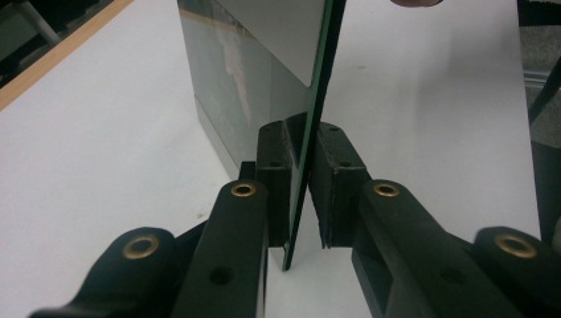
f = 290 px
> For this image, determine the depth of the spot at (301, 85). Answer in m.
Roughly 0.086 m from the viewpoint.
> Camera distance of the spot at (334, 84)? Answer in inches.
Around 10.3 in.
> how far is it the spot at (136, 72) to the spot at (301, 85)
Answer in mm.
303 mm
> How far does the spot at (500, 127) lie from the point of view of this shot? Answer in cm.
20.9 cm or so.
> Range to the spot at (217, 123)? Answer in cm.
Roughly 20.8 cm from the viewpoint.
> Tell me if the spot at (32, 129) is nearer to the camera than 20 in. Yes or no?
yes
